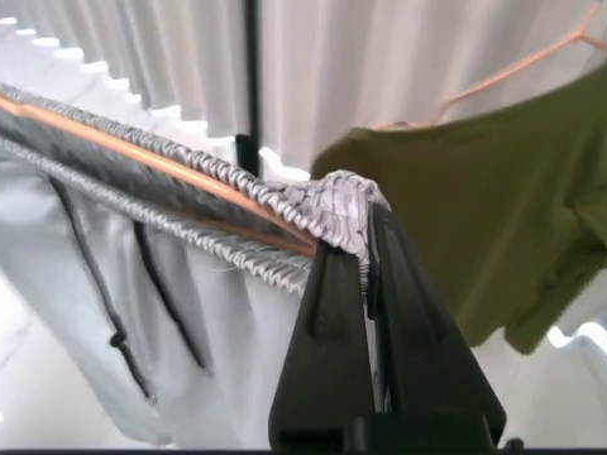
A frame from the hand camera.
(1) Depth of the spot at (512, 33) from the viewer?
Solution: 89.4 cm
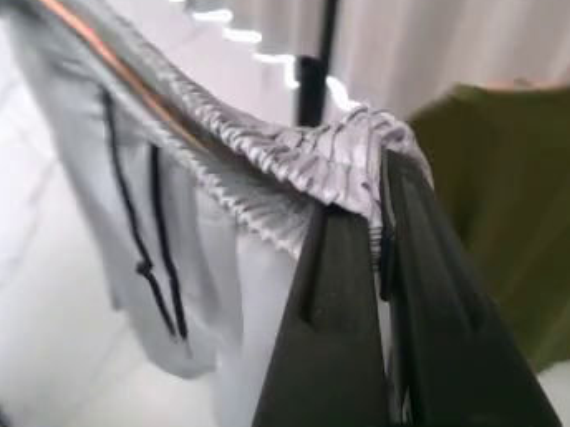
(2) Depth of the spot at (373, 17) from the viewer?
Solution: 140.5 cm
